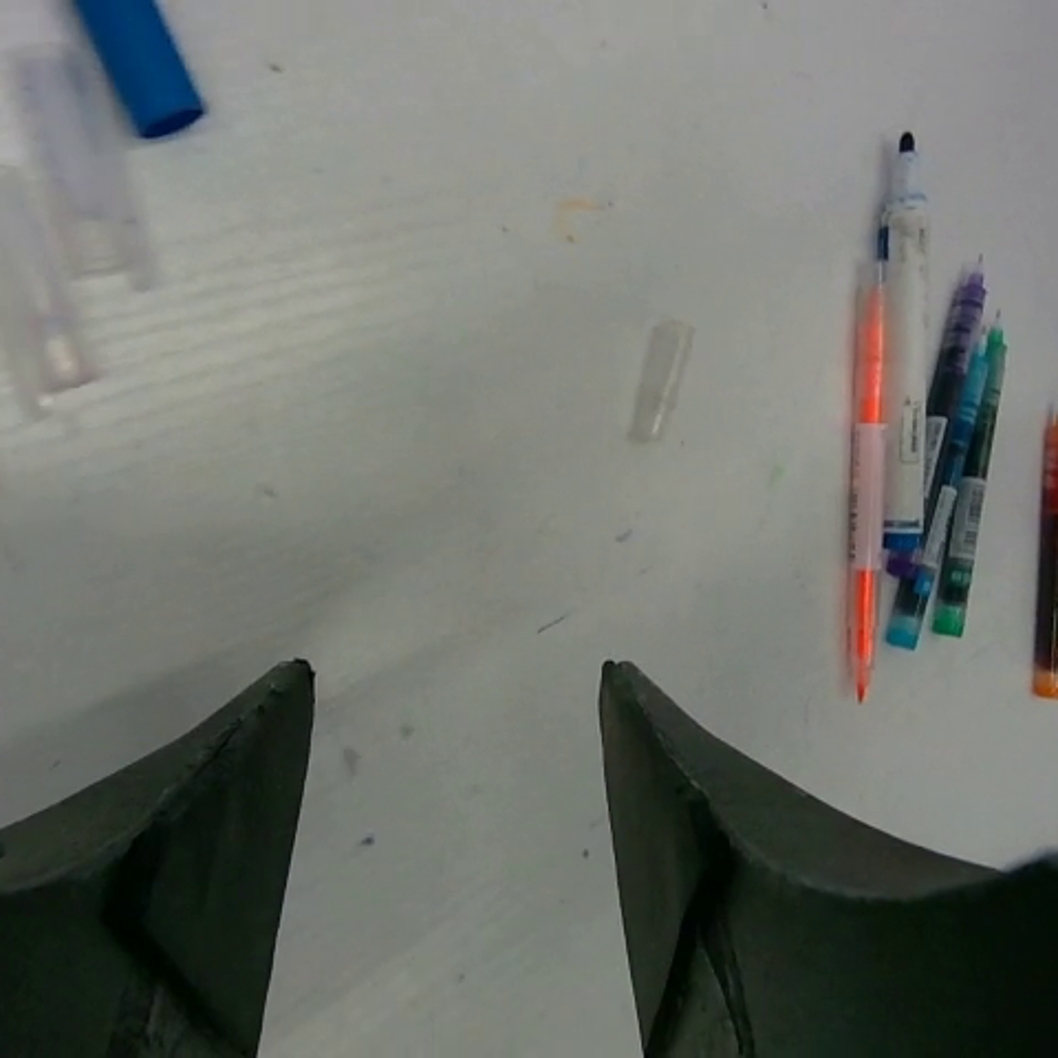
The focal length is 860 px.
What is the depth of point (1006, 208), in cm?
32.3
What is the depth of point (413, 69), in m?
0.201
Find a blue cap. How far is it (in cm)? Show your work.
Pixel: (137, 54)
Opposite edges: (108, 74), (172, 44)
Apparent span = sqrt((172 - 108)^2 + (74 - 44)^2) = 71 px
Real span: about 1.3 cm
Distance from the camera = focal length * real span / apparent span = 860 * 1.3 / 71 = 15.7 cm
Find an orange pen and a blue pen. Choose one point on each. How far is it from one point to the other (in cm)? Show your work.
Orange pen: pixel (867, 439), depth: about 28.2 cm
Blue pen: pixel (911, 600), depth: about 29.8 cm
Gap across the image: about 5.9 cm
Depth gap = 29.8 - 28.2 = 1.6 cm
Total distance = sqrt(gap across the image^2 + depth gap^2) = sqrt(5.9^2 + 1.6^2) = 6.1 cm
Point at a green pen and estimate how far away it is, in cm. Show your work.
Pixel: (955, 585)
Opposite edges: (947, 633), (1000, 315)
Apparent span = sqrt((1000 - 947)^2 + (633 - 315)^2) = 322 px
Real span: about 12.3 cm
Distance from the camera = focal length * real span / apparent span = 860 * 12.3 / 322 = 32.9 cm
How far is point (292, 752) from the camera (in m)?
0.123
